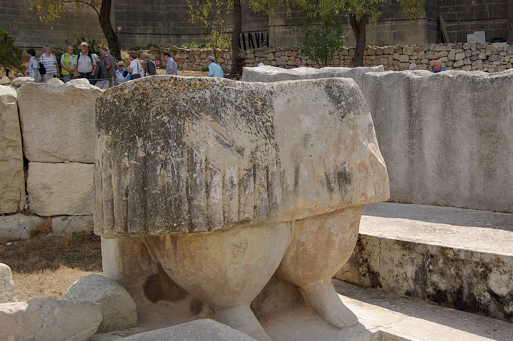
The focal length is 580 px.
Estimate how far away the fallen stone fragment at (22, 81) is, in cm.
675.0
